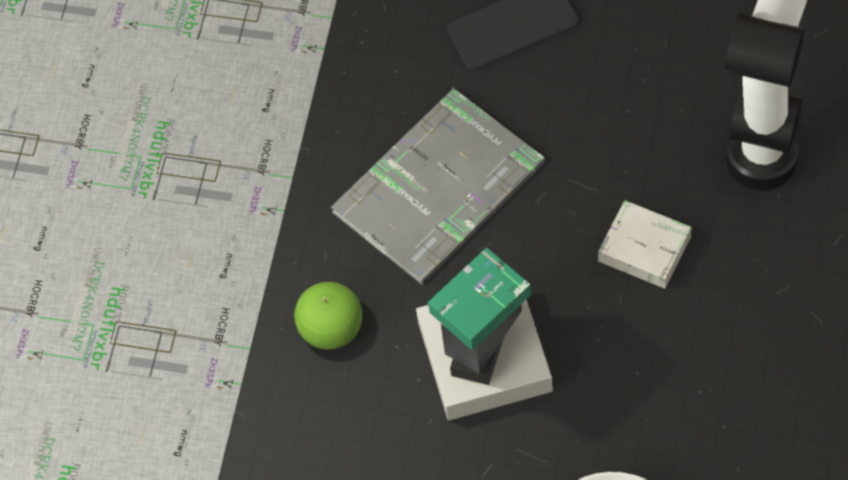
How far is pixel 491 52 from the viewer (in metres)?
2.982

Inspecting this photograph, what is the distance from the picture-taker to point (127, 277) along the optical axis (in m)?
3.658

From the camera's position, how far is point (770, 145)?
2.798 metres

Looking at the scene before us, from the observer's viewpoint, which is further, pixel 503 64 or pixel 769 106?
pixel 503 64

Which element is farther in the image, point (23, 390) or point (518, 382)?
point (23, 390)

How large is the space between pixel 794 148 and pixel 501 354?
0.425 metres

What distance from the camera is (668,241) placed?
2.830 metres

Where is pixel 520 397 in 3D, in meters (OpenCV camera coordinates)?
(0.108, 0.176, 2.773)

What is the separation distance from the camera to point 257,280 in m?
3.642

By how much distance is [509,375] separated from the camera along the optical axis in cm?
275.2

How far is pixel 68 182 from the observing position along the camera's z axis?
3.738m

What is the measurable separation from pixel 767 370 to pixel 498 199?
1.214 ft

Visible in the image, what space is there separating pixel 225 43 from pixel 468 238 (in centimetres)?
106.5

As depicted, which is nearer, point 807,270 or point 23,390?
point 807,270

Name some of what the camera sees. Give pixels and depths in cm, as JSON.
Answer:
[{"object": "book", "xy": [437, 186], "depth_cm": 289.8}]

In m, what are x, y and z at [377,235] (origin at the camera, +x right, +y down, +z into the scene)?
(-0.054, -0.005, 2.874)

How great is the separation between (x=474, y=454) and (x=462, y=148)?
382mm

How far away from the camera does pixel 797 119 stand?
2.812 metres
